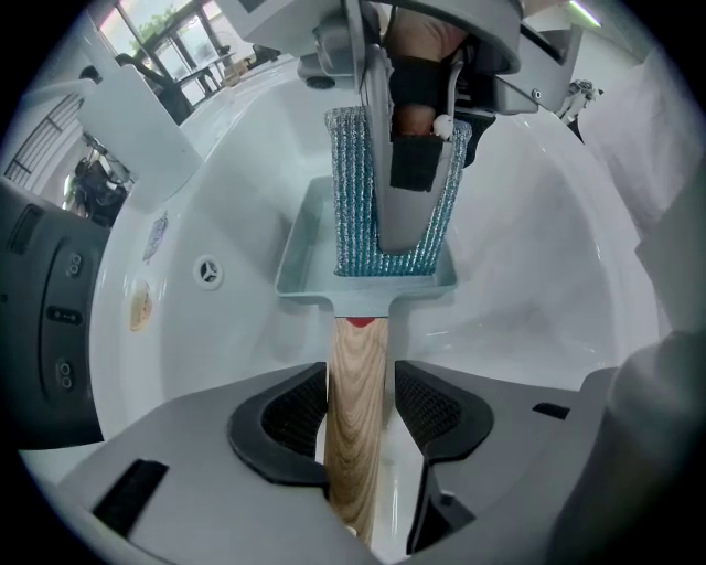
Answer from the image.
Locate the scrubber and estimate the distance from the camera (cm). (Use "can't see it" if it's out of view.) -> 356,189, 9.0 centimeters
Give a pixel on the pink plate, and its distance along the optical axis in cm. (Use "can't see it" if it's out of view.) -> can't see it
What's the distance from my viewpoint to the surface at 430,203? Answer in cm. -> around 7.3 centimeters
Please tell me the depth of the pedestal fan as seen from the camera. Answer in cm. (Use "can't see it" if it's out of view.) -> can't see it
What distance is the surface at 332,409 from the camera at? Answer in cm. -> around 7.7 centimeters
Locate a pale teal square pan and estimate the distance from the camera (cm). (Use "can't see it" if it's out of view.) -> 299,253, 18.1 centimeters
